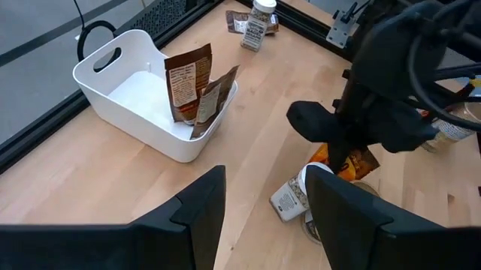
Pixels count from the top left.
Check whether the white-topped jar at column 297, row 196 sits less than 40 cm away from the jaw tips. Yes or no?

yes

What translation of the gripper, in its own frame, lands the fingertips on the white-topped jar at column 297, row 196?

5.8 cm to the right; 11.9 cm down; 16.5 cm forward

